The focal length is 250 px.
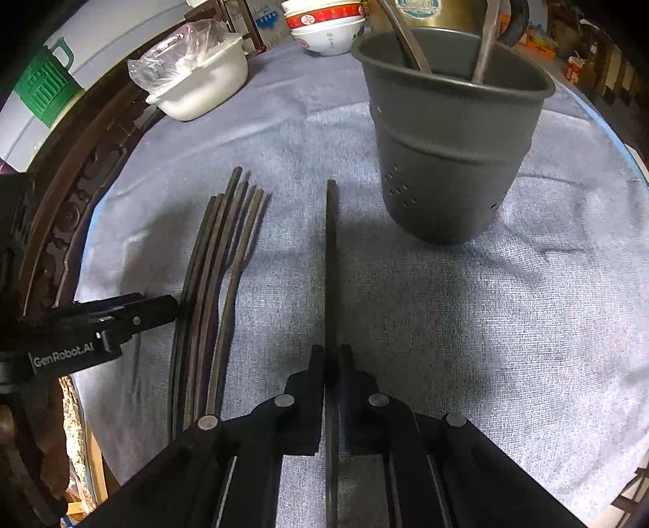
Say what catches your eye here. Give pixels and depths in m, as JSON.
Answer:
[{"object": "grey perforated utensil holder", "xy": [450, 154], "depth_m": 0.071}, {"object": "single dark chopstick", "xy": [331, 252], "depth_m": 0.147}, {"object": "grey-blue cloth", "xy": [466, 325], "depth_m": 0.115}]

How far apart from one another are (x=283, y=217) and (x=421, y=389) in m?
0.137

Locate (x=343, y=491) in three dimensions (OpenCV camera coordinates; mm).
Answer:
(8, 112, 103)

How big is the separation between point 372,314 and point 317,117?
19.1 centimetres

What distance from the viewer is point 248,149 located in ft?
0.679

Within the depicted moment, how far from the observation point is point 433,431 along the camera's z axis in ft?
0.220

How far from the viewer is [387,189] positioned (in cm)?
12.6

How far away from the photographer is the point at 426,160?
80mm

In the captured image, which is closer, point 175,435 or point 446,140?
point 446,140

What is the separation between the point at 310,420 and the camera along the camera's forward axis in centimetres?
7.3

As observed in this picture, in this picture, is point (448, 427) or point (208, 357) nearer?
point (448, 427)

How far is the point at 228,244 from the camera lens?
163mm

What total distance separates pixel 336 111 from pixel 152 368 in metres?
0.280

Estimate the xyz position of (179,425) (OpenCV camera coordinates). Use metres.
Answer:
(-0.108, 0.101, 0.136)

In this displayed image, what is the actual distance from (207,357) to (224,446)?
9.3 centimetres

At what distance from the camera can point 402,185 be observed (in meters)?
0.105

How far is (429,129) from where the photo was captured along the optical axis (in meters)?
0.066

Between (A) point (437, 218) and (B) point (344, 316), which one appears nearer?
(A) point (437, 218)
